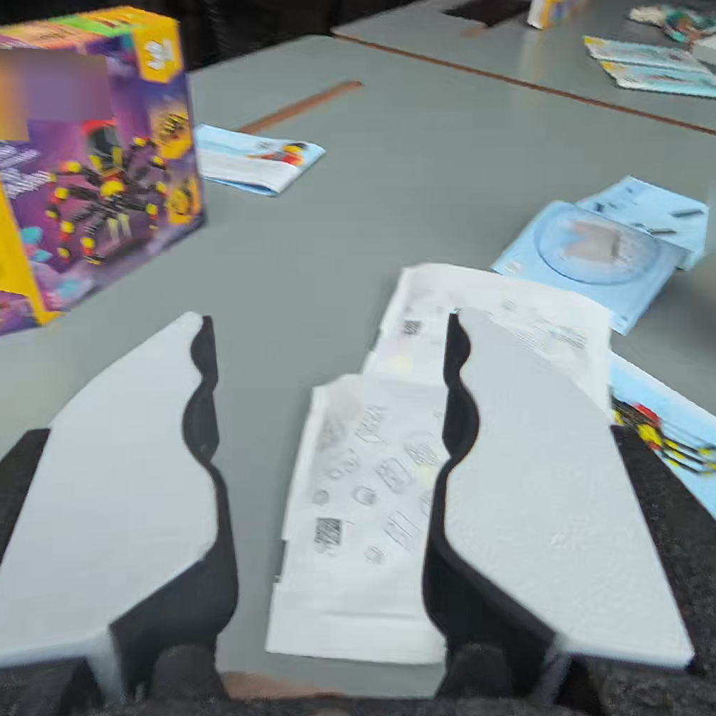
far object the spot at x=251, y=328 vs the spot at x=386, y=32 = spot at x=386, y=32
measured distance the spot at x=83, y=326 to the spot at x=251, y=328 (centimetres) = 10
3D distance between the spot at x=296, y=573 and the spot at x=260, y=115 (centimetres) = 53
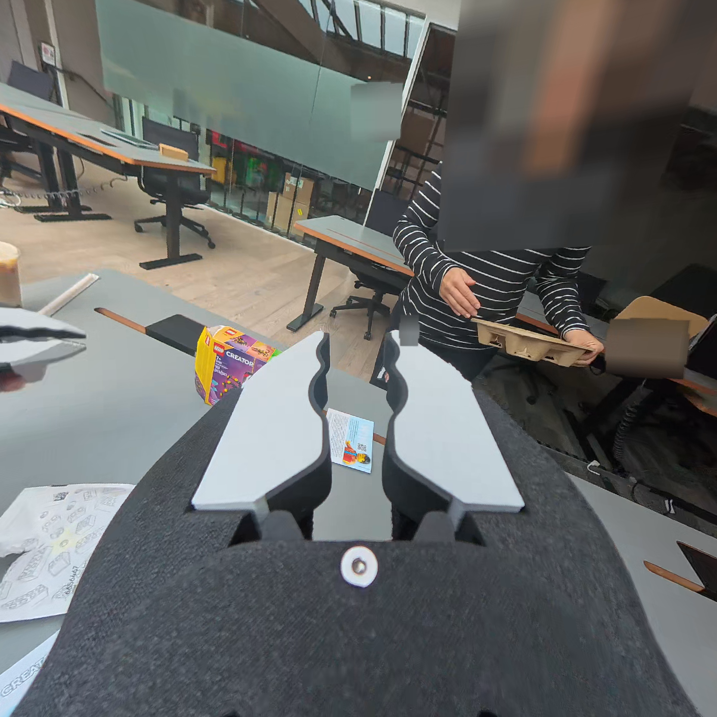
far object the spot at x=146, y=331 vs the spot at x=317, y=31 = spot at x=317, y=31
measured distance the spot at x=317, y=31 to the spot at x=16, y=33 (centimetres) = 401
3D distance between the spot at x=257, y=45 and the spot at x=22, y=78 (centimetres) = 217
